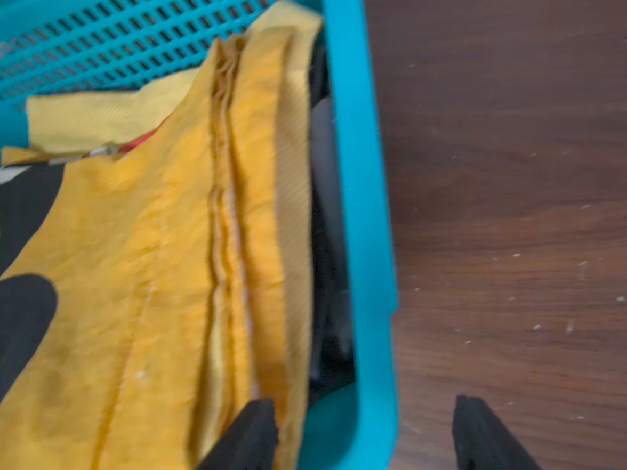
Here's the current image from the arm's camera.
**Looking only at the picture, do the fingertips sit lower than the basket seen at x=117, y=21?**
Yes

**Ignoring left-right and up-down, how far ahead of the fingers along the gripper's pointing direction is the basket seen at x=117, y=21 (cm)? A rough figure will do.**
18 centimeters

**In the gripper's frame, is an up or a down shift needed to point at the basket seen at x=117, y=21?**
Up

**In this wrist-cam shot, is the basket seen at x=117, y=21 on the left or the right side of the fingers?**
Left

